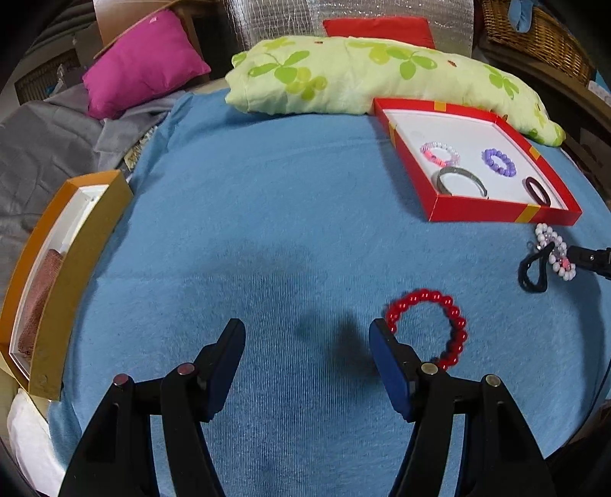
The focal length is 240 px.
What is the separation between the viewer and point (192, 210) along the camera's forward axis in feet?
0.807

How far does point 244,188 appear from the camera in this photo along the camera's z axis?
0.250 m

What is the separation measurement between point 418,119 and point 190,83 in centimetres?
63.6

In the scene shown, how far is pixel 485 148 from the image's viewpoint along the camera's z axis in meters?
0.243

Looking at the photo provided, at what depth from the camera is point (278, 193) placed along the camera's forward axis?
0.771 ft

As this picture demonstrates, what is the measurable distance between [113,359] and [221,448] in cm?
13.9

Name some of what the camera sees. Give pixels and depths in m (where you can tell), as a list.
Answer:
- black hair tie (532, 269)
- green leaf-print pillow (382, 76): 0.277 m
- magenta cushion (145, 65)
- red tray (496, 214): 0.167 m
- red bead bracelet (439, 328)
- white bead bracelet (559, 241)

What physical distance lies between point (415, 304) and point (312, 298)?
0.074 meters

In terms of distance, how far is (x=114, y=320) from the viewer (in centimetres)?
18.0

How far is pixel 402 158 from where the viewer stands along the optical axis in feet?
0.768

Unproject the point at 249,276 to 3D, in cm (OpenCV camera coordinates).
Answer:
(-4.4, 1.1, 18.3)

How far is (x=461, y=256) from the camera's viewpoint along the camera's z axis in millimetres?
165

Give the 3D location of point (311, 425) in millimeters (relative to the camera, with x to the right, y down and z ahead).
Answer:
(4, 103, 122)

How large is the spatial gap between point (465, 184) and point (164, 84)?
73.3 centimetres

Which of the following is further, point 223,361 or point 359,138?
point 359,138

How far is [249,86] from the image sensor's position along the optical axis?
0.300 metres

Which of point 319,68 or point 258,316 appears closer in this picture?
point 258,316

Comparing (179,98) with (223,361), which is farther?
(179,98)
